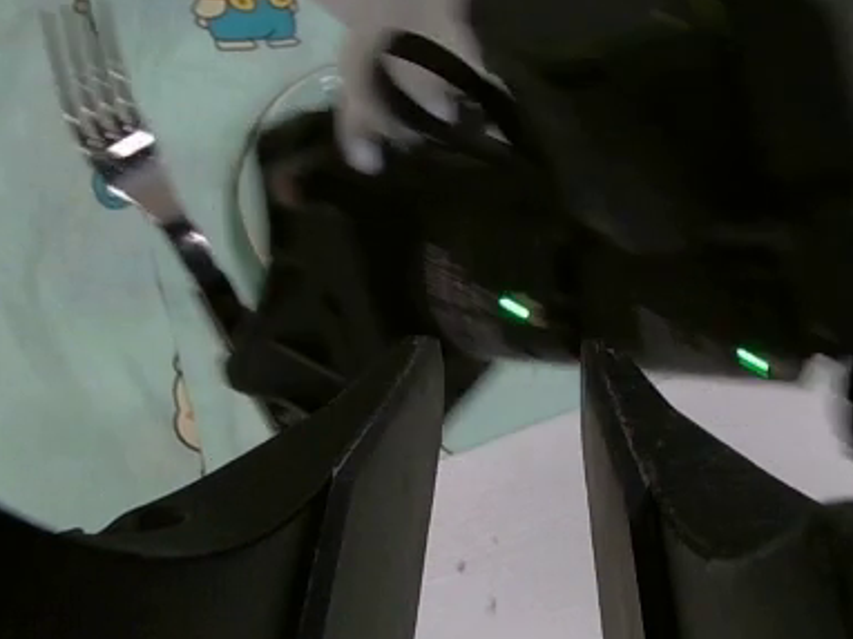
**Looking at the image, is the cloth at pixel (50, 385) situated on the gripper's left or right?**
left

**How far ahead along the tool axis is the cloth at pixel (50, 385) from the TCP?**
140mm forward.

